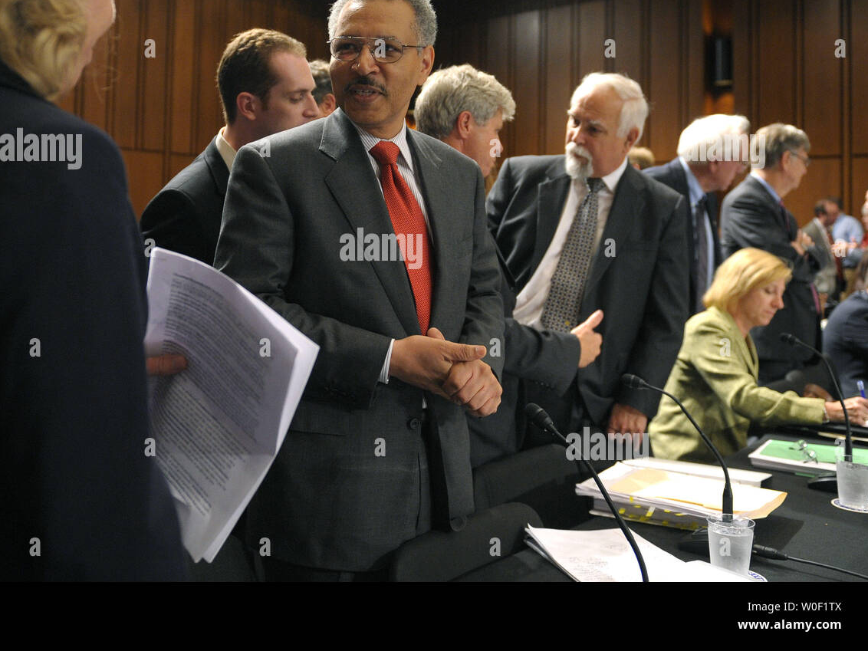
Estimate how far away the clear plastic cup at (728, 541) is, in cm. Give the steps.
Edge pixels: (733, 514), (733, 573)
Real size across the view ≈ 10.6 cm
Apparent size = 573 − 514 = 59 px
Focal length ≈ 780 px
Depth = focal length × real size ÷ apparent size = 780 × 10.6 ÷ 59 = 140.1 cm
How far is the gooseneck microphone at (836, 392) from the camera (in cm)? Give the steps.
Edge pixels: (784, 332), (852, 459)
Real size across the view ≈ 42.2 cm
Apparent size = √((852 − 784)² + (459 − 332)²) = 144 px
Depth = focal length × real size ÷ apparent size = 780 × 42.2 ÷ 144 = 228.6 cm
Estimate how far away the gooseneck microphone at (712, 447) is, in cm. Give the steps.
Edge pixels: (629, 375), (732, 519)
Real size across the view ≈ 33.3 cm
Apparent size = √((732 − 629)² + (519 − 375)²) = 177 px
Depth = focal length × real size ÷ apparent size = 780 × 33.3 ÷ 177 = 146.7 cm
